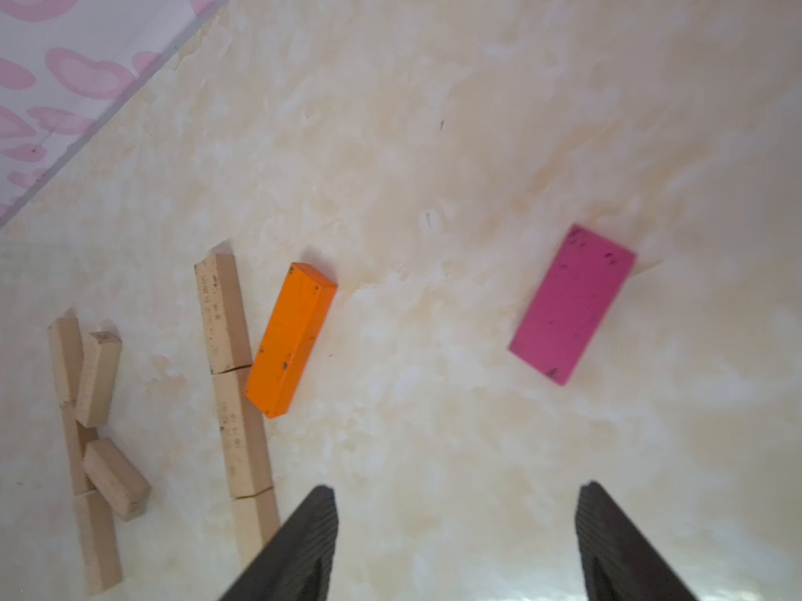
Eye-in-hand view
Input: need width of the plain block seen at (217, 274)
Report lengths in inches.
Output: Something like 1.1 in.
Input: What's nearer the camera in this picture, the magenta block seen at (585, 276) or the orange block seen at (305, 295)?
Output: The magenta block is closest.
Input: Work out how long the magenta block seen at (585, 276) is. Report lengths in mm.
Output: It comes to about 59 mm.
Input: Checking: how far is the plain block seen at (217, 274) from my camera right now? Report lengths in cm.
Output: Roughly 26.7 cm.
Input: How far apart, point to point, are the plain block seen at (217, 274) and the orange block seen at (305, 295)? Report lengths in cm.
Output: Just about 8.4 cm.
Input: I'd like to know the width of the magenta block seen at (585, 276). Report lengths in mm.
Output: Just about 28 mm.
